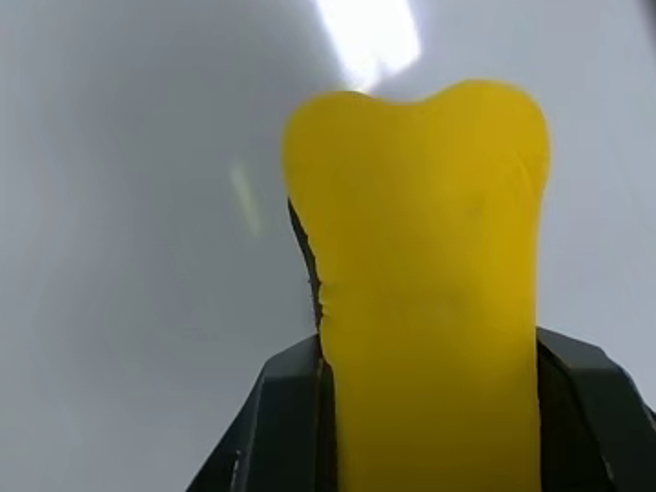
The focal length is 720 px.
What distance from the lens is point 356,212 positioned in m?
0.088

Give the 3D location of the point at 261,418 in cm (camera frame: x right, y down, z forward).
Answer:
(-0.7, 1.8, 7.4)

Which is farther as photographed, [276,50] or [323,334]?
[276,50]

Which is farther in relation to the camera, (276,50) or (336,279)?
(276,50)

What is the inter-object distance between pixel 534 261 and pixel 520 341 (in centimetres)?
1.1

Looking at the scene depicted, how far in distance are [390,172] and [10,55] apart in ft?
0.315

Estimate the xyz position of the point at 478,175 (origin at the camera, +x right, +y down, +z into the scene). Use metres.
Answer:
(0.019, -0.009, 0.089)

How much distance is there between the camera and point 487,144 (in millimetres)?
90

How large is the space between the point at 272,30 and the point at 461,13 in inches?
1.47

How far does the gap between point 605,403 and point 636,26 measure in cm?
9.6

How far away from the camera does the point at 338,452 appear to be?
0.265 ft

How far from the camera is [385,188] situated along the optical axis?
88 mm

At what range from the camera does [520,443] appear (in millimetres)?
81

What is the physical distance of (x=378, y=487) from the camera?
8.0 cm

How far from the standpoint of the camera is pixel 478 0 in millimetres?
143

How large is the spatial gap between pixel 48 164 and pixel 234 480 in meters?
0.099

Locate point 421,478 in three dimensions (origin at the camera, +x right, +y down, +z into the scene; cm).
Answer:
(1.1, 2.7, 8.0)

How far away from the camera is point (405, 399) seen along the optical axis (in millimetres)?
82

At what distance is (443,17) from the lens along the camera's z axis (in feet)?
0.469

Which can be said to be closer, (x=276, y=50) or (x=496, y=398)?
(x=496, y=398)

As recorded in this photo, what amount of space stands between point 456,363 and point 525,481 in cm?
1.6
